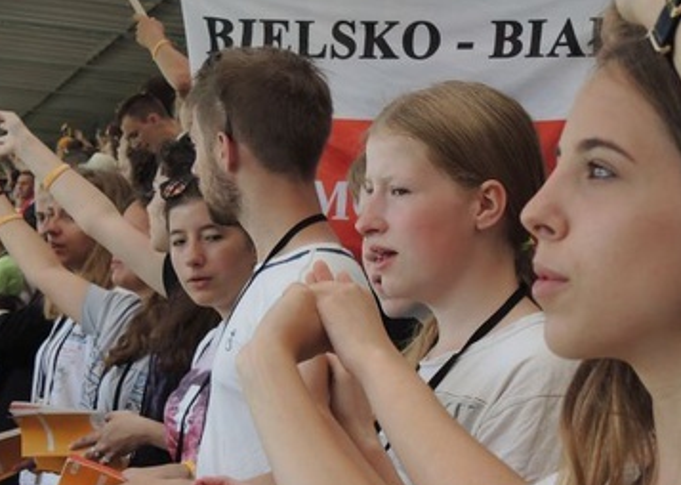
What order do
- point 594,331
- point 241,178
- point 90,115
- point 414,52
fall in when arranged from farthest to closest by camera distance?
point 90,115, point 414,52, point 241,178, point 594,331

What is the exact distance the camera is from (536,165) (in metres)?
2.68

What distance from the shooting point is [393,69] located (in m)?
4.50

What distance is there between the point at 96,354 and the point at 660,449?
149 inches

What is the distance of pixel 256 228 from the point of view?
3.15 metres

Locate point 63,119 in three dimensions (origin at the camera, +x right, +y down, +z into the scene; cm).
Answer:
(-461, -205, 2645)

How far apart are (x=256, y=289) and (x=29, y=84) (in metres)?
20.5

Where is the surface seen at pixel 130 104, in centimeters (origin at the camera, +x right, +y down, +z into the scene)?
(-88, -58, 664)

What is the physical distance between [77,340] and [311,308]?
370 cm

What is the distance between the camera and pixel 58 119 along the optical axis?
1043 inches

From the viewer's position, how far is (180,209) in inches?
146

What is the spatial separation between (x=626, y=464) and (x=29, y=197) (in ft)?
34.2

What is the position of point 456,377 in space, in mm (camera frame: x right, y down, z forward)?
(176, 203, 2402)

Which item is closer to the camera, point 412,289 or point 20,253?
point 412,289

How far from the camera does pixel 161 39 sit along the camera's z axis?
15.9 ft

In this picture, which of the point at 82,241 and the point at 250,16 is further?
the point at 82,241

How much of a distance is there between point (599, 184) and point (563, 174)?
0.04 meters

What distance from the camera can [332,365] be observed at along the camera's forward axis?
2.06 metres

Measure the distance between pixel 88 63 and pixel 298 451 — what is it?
19244 millimetres

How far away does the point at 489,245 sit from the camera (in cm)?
259

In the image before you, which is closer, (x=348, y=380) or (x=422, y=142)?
(x=348, y=380)

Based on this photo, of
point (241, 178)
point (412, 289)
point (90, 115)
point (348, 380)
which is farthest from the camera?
point (90, 115)

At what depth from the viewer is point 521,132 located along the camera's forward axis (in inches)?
105
